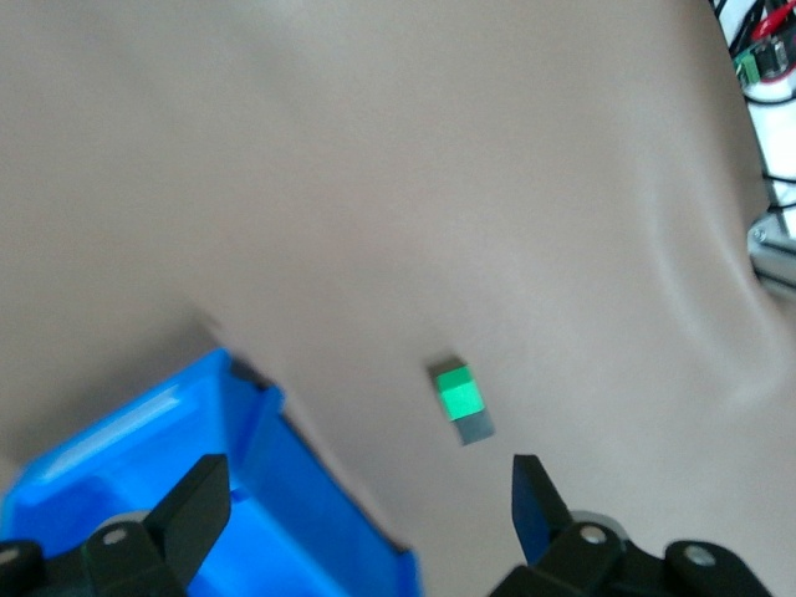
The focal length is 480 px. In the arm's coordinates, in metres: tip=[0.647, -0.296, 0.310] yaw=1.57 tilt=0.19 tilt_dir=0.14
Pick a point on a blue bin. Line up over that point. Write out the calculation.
Blue bin: at (296, 540)
Where the gripper would land: (380, 279)
Gap right in the picture ≈ -0.068 m
Gap up in the picture ≈ -0.167 m
Picture right, in the arm's axes = (cos(yaw), sin(yaw)) = (cos(1.57), sin(1.57)) = (0.001, 1.000)
Picture up, in the arm's axes = (-sin(yaw), cos(yaw)) = (-1.000, 0.001)
Move = gap right × picture right + gap up × picture up = -0.068 × (0.001, 1.000) + (-0.167) × (-1.000, 0.001) = (0.167, -0.068) m
Target = tip + move = (0.647, -0.296) + (0.167, -0.068) = (0.814, -0.364) m
Length of the move = √(0.167² + (-0.068)²) = 0.180 m
Lined up to begin with (within 0.02 m)? 0.180 ≥ 0.02, so no
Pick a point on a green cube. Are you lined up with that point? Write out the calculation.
Green cube: at (457, 388)
Where the gripper would land: (380, 279)
Gap right in the picture ≈ 0.075 m
Gap up in the picture ≈ -0.115 m
Picture right, in the arm's axes = (cos(yaw), sin(yaw)) = (cos(1.57), sin(1.57)) = (0.001, 1.000)
Picture up, in the arm's axes = (-sin(yaw), cos(yaw)) = (-1.000, 0.001)
Move = gap right × picture right + gap up × picture up = 0.075 × (0.001, 1.000) + (-0.115) × (-1.000, 0.001) = (0.115, 0.075) m
Target = tip + move = (0.647, -0.296) + (0.115, 0.075) = (0.762, -0.221) m
Length of the move = √(0.115² + 0.075²) = 0.137 m
Lined up (within 0.02 m)? 0.137 ≥ 0.02, so no
